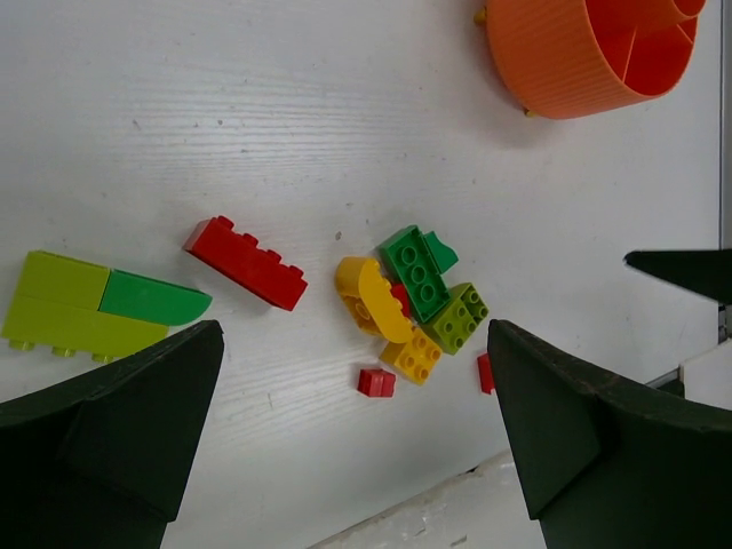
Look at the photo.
To reach the orange dish at 549,63, the long red brick at 246,261 would have to move horizontally in the image, toward the right.
The orange dish at 549,63 is the target; the vertical direction the long red brick at 246,261 needs to travel in the image is up.
